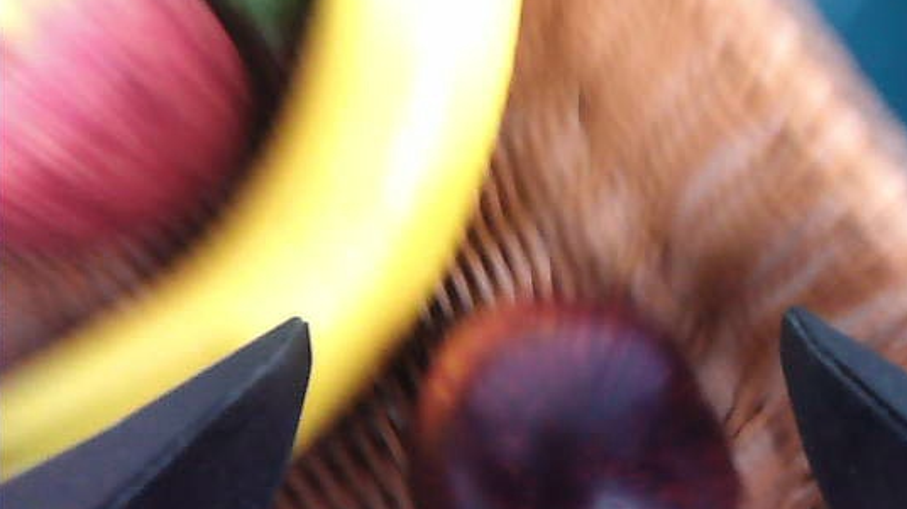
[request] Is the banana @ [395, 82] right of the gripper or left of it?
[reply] Left.
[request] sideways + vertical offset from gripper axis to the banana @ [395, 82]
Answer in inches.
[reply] 1.2 in left, 1.2 in up.
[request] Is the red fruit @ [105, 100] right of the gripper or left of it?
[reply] Left.
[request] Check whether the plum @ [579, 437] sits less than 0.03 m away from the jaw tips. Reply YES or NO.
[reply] YES.
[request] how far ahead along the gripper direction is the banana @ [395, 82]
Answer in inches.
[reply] Approx. 1.7 in.
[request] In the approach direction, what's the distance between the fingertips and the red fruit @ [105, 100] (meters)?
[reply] Approx. 0.032 m.
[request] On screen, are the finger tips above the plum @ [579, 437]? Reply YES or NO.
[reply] YES.
